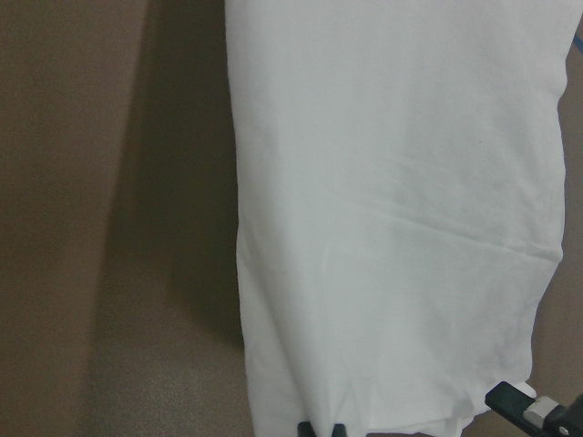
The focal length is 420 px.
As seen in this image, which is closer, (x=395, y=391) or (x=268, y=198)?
(x=268, y=198)

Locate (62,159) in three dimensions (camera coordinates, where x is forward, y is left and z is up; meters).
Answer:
(0.167, 0.091, 0.024)

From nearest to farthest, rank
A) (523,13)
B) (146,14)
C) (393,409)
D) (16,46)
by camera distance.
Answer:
(16,46)
(146,14)
(393,409)
(523,13)

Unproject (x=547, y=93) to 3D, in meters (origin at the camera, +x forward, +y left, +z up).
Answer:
(0.357, -0.216, 0.108)

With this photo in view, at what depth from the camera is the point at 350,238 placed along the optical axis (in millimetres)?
247

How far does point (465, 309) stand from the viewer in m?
0.31

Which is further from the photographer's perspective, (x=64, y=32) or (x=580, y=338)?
(x=580, y=338)

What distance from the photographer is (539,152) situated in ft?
1.16

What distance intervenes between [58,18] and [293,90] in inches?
4.23

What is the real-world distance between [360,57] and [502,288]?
0.22 metres

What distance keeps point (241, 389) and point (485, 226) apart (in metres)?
0.22

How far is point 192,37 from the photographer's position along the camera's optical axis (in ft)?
0.63

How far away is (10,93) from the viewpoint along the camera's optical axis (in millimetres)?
157

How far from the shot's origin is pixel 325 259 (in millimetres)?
238

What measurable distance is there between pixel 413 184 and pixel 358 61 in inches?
3.34

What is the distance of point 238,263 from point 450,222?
18.6 centimetres

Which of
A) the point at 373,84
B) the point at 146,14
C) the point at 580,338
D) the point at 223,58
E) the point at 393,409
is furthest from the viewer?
the point at 580,338

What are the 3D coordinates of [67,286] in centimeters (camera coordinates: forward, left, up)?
(17.1, 9.0, -2.6)

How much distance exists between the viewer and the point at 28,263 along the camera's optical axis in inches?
6.42

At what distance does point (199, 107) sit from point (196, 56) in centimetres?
2.3

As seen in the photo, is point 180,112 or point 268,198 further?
point 180,112

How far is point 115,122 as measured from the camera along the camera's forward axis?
0.18 m

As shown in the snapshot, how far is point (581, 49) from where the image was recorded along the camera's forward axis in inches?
15.64
